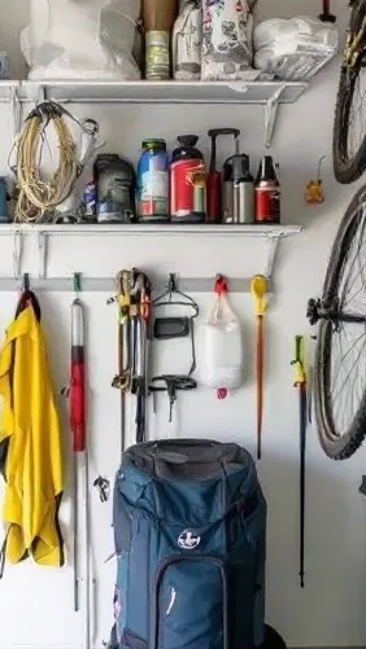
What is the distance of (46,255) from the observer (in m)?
3.18

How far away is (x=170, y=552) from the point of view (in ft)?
8.80

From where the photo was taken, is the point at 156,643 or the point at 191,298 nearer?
the point at 156,643

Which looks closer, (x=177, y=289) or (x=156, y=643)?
(x=156, y=643)

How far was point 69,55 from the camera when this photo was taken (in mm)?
2861

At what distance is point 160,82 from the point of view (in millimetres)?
2889

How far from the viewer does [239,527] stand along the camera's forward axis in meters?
2.76

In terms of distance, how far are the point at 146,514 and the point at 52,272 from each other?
985 mm

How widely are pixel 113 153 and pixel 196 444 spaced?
1.08 m

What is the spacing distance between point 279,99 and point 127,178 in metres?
0.64

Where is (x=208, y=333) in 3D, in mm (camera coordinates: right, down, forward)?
(88, 32, 3156)

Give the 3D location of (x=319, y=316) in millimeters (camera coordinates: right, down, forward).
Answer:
(436, -25, 2856)

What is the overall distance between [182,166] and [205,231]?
0.23m

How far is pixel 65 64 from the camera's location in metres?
2.86

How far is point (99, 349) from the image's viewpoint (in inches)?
127

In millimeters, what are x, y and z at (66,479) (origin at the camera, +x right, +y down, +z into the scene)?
(-428, 572, 3206)

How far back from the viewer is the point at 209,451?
303cm

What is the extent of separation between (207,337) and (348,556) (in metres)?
0.98

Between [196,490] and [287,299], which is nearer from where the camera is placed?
[196,490]

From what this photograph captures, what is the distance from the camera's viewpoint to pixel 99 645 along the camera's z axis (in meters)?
3.21

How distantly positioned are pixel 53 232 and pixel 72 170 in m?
0.28
